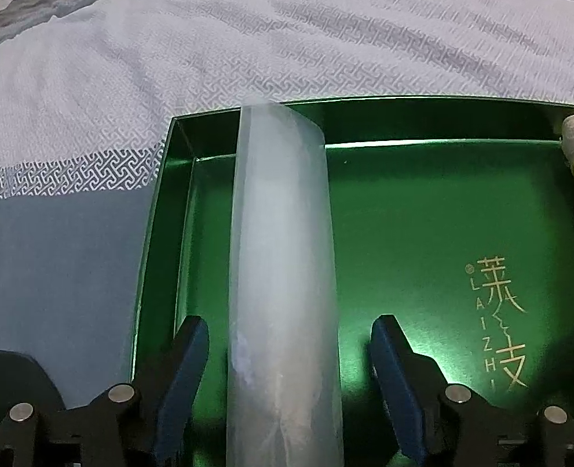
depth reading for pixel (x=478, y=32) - 234mm
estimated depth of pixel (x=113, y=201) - 172mm
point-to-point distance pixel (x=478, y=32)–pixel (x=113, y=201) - 298mm
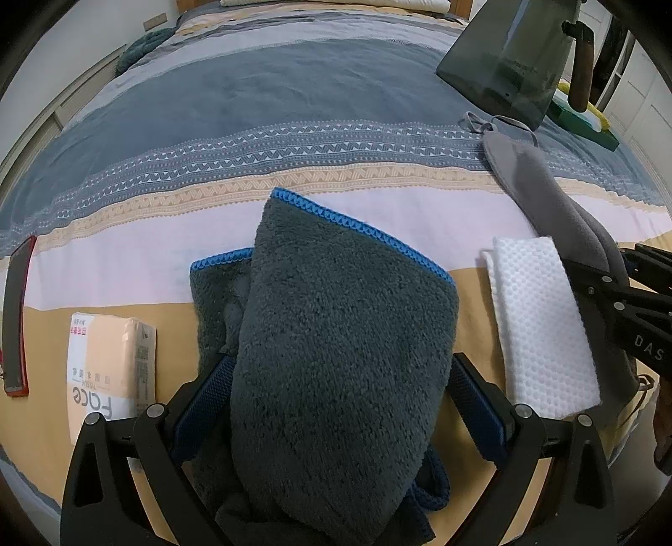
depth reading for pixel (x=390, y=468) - 61mm
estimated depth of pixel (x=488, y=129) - 162mm
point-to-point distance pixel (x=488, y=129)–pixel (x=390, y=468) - 237mm
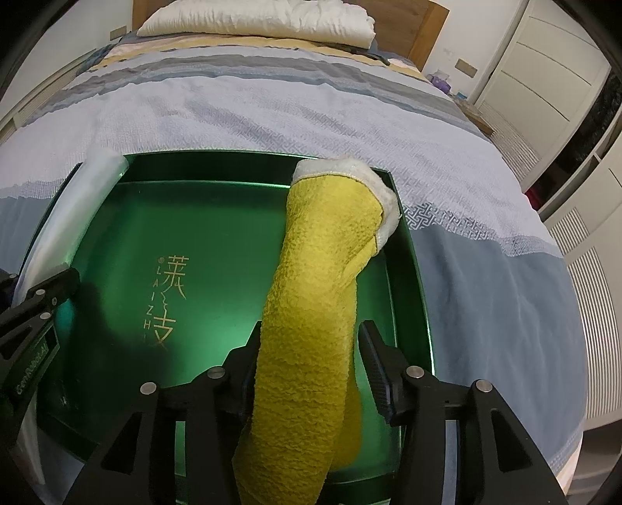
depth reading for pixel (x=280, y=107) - 292mm
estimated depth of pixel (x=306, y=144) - 249mm
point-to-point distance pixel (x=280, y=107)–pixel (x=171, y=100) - 185mm
